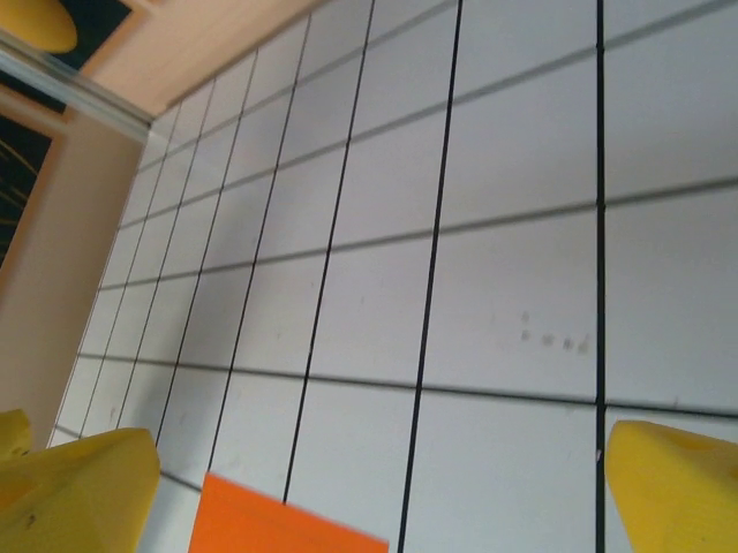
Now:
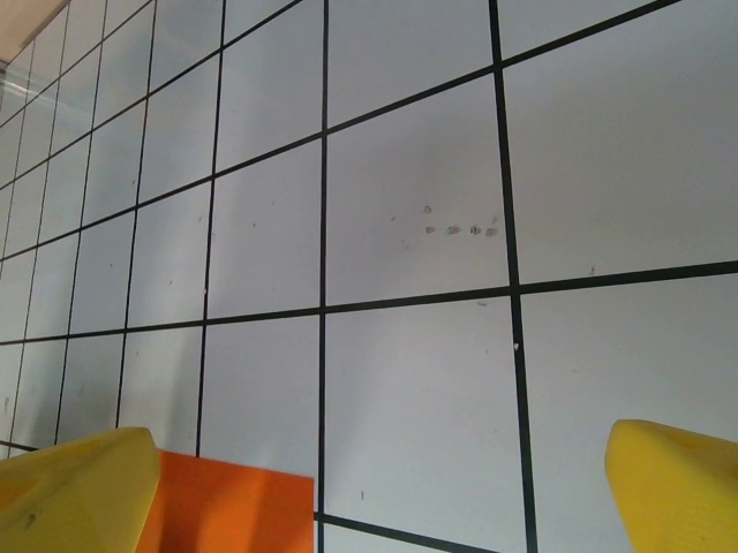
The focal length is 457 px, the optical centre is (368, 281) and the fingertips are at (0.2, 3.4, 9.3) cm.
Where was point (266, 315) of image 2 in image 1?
[366, 382]
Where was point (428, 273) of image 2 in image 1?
[520, 373]
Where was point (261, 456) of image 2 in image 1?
[344, 514]
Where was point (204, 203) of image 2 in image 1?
[318, 270]
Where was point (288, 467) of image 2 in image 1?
[368, 528]
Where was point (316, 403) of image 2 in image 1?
[403, 473]
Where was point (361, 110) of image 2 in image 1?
[472, 215]
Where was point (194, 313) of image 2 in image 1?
[297, 368]
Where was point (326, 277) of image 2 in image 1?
[425, 359]
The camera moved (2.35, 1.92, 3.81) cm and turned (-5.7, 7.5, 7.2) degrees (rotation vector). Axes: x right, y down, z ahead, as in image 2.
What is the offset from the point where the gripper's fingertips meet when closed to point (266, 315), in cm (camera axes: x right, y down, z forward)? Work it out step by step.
Match in image 1: (366, 382)
Lens distortion: small
Corrected for the turn = (366, 382) rotated by (5.7, -7.5, -7.2) degrees = (316, 339)
Shift in x = 316 - 266 = 50 px
Pixels from centre = 316 - 368 = -52 px
Depth = (focal length · move right - pixels from centre · move ahead) / shift = (457 · 2.35 - (-52) · 3.81) / 50 = (1073.95 - (-198.12)) / 50 = 1272.07 / 50 = 25.4 cm
Right of the camera = (x - centre x) · depth / focal length = (266 - 368) · 25.4 / 457 = -5.7 cm
Down from the camera = (y - centre y) · depth / focal length = (315 - 281) · 25.4 / 457 = 1.9 cm
From the fingertips = (right, down, depth) - fingertips = (-5.7, 1.9, 25.4) - (0.2, 3.4, 9.3) = (-5.9, -1.5, 16.1) cm
Between the fingers? no
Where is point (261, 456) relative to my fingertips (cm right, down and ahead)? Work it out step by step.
Match in image 1: (344, 514)
Lens distortion: small
Corrected for the turn = (344, 514) rotated by (5.7, -7.5, -7.2) degrees = (312, 466)
Shift in x = 312 - 261 = 51 px
Pixels from centre = 312 - 368 = -56 px
Depth = (focal length · move right - pixels from centre · move ahead) / shift = (457 · 2.35 - (-56) · 3.81) / 51 = (1073.95 - (-213.36)) / 51 = 1287.31 / 51 = 25.2 cm
Right of the camera = (x - centre x) · depth / focal length = (261 - 368) · 25.2 / 457 = -5.9 cm
Down from the camera = (y - centre y) · depth / focal length = (456 - 281) · 25.2 / 457 = 9.6 cm
From the fingertips = (right, down, depth) - fingertips = (-5.9, 9.6, 25.2) - (0.2, 3.4, 9.3) = (-6.1, 6.2, 15.9) cm
Between the fingers? no
